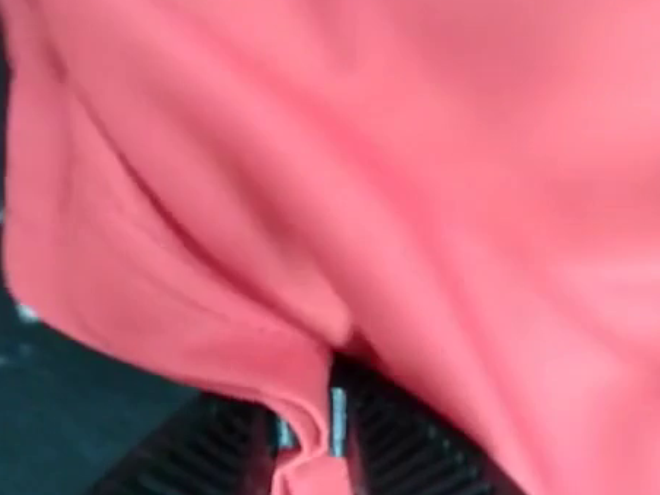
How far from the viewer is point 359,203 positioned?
0.118 metres

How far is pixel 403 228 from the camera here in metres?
0.121

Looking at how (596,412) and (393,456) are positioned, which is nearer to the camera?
(393,456)

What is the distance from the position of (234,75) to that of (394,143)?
31mm

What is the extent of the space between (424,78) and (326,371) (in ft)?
0.186

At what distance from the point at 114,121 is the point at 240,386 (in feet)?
0.166

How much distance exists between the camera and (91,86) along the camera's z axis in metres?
0.114

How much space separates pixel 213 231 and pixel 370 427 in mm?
45

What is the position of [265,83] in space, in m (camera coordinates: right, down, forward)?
(-0.011, -0.028, 0.114)

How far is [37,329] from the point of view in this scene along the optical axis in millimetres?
147

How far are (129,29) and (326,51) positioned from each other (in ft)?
0.107

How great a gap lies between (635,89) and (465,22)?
0.109 ft

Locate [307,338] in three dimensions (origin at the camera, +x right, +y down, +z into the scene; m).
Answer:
(-0.004, 0.018, 0.128)

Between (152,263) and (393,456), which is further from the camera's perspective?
(152,263)

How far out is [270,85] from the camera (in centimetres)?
11.4

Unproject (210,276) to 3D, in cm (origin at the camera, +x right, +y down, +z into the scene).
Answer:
(-2.2, 0.6, 12.5)

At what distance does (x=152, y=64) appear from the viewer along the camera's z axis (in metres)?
0.112

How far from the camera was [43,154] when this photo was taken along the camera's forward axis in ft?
0.389

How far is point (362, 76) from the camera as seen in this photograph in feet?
0.383

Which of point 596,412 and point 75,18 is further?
point 596,412

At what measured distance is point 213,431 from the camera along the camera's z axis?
103 millimetres
